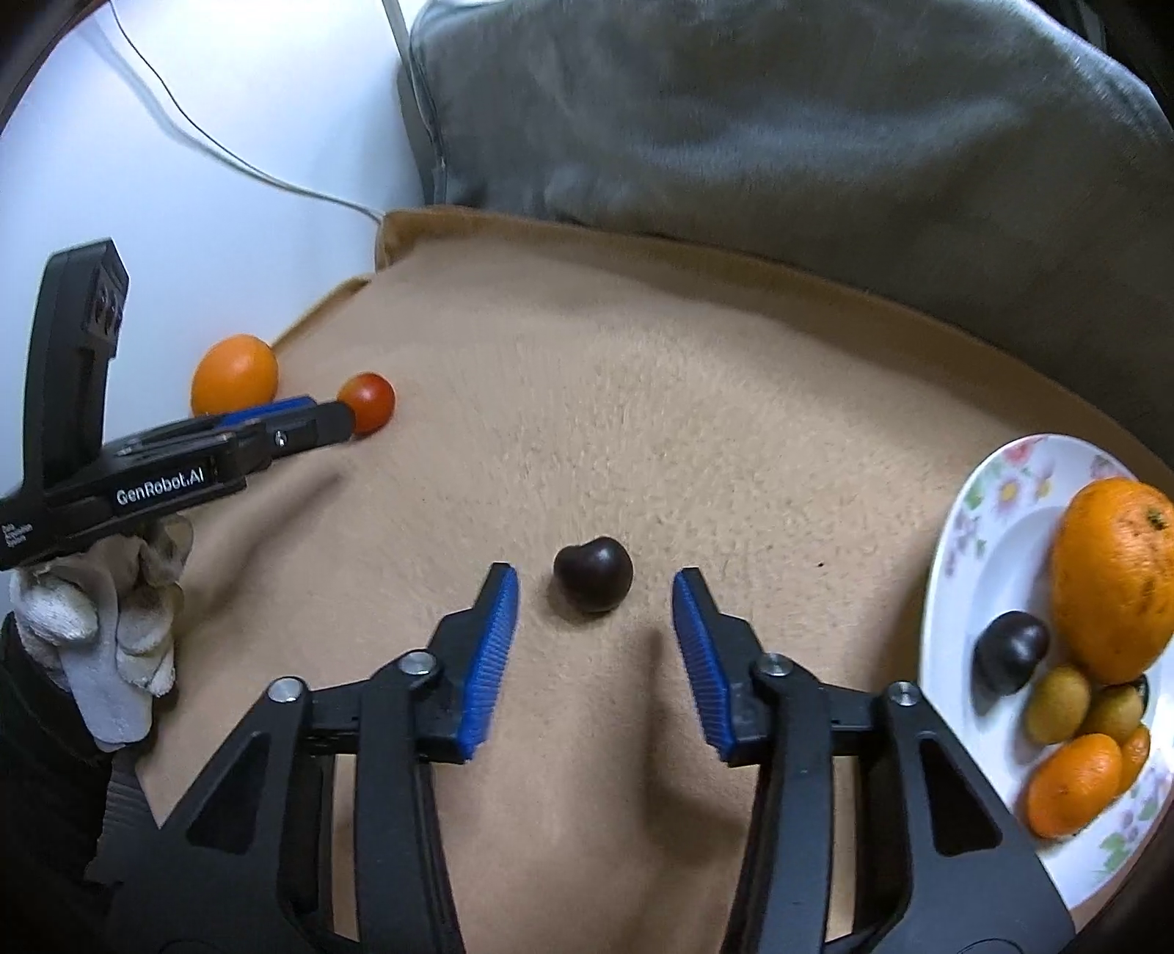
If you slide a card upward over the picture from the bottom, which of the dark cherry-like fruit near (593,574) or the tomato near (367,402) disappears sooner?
the dark cherry-like fruit

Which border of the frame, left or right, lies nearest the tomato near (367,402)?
left

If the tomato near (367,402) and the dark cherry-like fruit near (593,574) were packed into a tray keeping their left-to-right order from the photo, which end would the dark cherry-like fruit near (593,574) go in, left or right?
right

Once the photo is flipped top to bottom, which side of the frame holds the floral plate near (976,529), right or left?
right

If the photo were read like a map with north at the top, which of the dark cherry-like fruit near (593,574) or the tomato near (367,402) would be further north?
the tomato

